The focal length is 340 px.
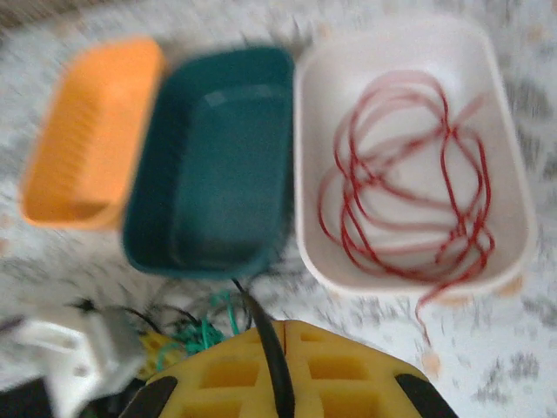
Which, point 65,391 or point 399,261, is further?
point 399,261

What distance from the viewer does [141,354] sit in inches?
8.54

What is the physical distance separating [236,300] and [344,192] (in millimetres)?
149

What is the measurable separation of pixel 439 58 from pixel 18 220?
0.571m

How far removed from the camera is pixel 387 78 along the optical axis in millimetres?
355

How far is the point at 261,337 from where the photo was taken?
0.077m

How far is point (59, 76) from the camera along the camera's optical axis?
560 mm

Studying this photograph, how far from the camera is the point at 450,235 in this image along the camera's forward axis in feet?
0.945

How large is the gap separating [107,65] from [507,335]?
0.540 m

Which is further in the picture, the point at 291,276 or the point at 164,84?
the point at 164,84

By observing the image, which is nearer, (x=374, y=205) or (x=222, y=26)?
(x=374, y=205)

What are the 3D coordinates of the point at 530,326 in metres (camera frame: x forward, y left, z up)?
(0.255, -0.189, -0.089)

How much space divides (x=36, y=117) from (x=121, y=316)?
480mm

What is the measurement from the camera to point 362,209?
0.314 metres

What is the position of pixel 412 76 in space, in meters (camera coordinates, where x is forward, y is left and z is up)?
(0.346, -0.134, 0.136)

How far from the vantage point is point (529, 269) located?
266mm

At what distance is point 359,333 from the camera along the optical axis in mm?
291
